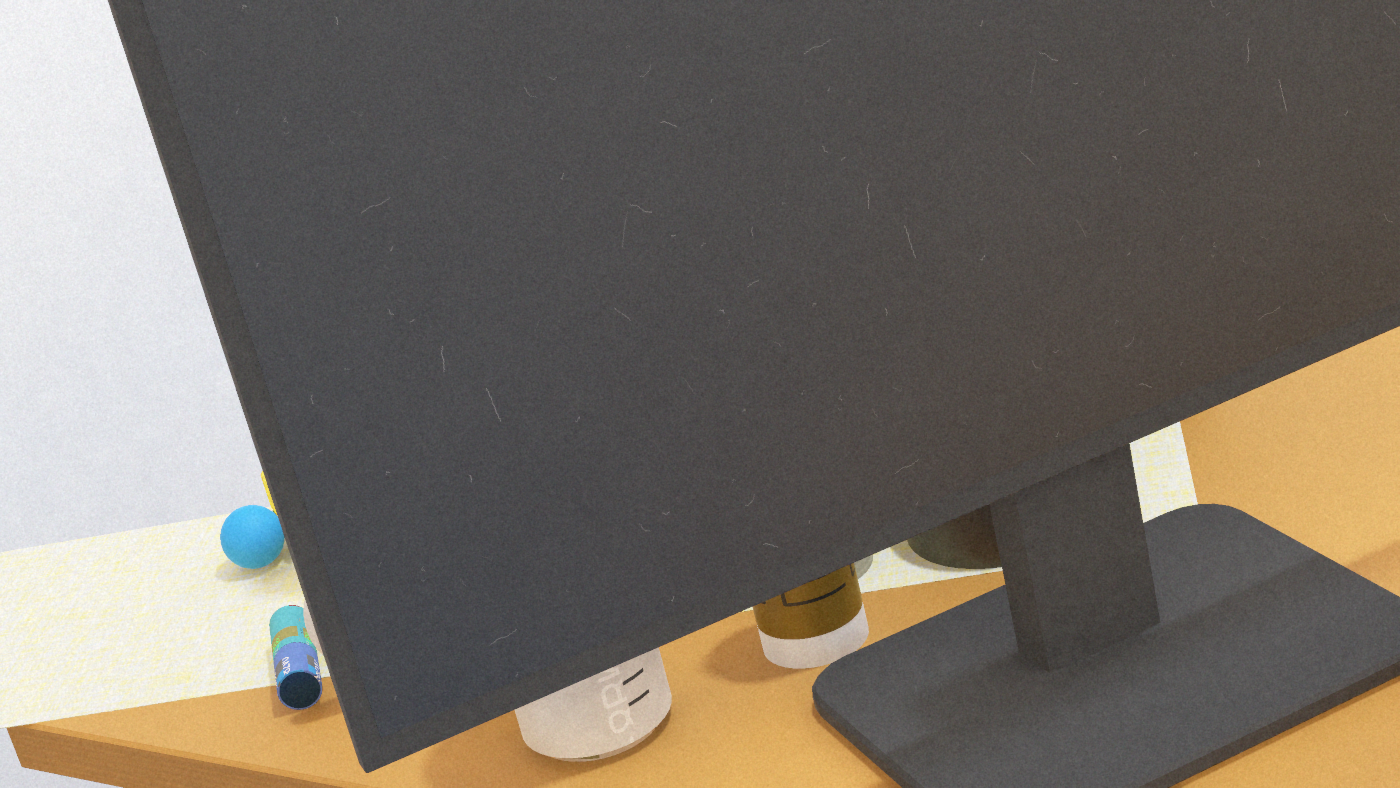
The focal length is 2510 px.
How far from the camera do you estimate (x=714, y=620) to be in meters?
0.951

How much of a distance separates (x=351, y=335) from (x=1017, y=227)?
0.263 m

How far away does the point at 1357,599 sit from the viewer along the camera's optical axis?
103.7cm

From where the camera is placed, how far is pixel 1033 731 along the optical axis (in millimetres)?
1002

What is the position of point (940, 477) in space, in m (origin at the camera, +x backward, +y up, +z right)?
(-0.975, -0.032, 0.093)

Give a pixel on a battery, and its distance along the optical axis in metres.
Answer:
(294,659), 1.175 metres

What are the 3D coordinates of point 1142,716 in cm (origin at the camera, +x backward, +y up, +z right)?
(-99.4, -12.8, 17.5)

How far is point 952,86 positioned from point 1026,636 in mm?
249

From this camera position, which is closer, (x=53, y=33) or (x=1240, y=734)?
(x=1240, y=734)

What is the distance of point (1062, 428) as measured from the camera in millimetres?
992

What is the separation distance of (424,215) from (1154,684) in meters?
0.365

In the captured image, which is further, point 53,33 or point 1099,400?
point 53,33

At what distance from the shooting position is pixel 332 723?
45.53 inches

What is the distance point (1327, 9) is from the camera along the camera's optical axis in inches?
38.85

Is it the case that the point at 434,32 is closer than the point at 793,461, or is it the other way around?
the point at 434,32

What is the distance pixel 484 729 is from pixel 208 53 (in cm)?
41.1

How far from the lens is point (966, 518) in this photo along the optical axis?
3.743 ft

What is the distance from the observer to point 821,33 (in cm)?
89.7
